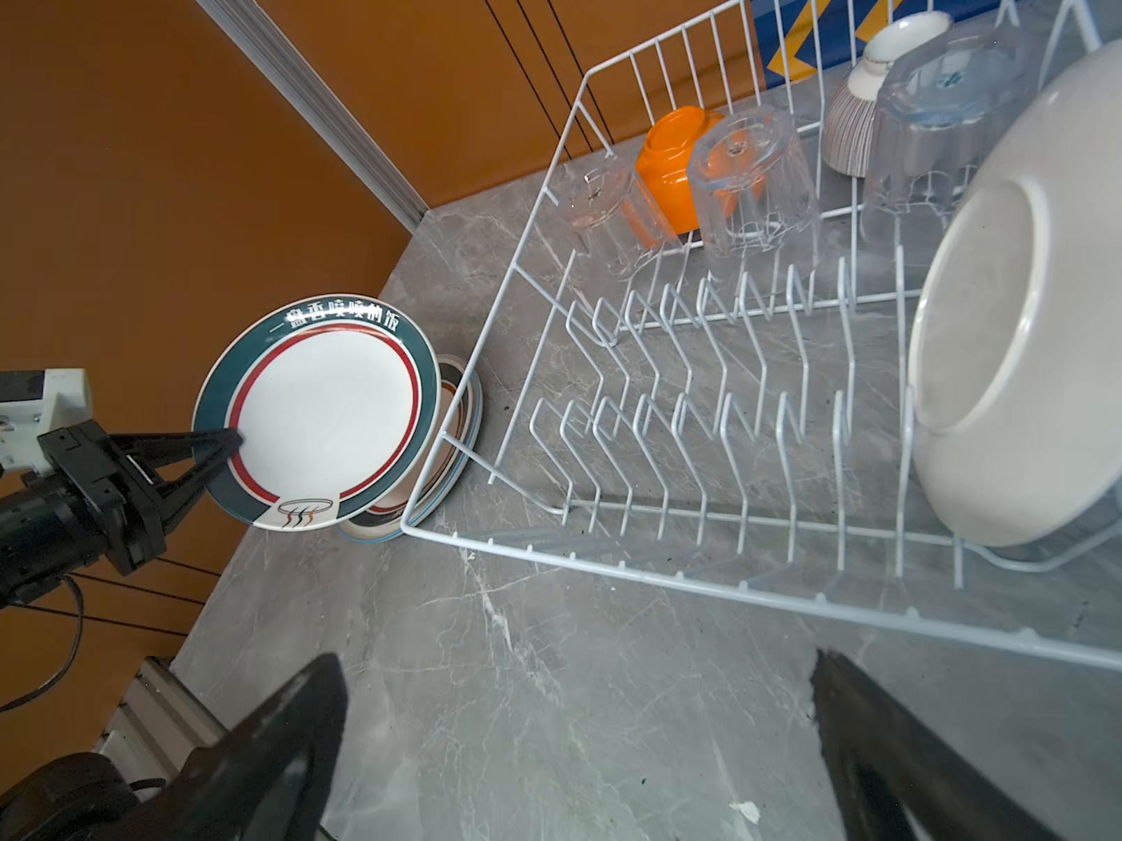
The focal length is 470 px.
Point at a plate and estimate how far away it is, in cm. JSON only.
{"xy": [324, 383], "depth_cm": 42.2}
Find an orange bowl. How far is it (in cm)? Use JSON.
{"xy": [670, 141], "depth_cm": 40.3}
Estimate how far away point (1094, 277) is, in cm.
14.1
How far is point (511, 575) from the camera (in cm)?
36.7
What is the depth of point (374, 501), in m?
0.362
